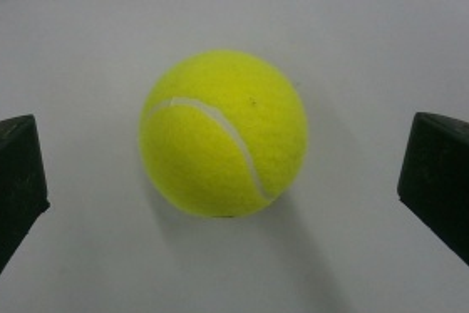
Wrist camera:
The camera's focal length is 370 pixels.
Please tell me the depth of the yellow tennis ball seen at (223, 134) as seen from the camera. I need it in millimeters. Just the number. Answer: 118
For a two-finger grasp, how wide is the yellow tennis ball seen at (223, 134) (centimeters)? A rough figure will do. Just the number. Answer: 6
